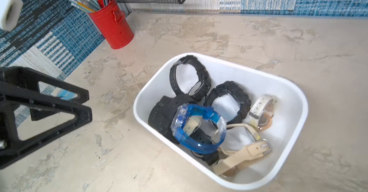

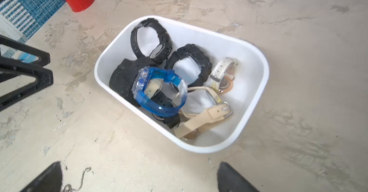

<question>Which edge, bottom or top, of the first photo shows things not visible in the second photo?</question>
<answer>Top.</answer>
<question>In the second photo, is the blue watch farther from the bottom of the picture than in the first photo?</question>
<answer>Yes.</answer>
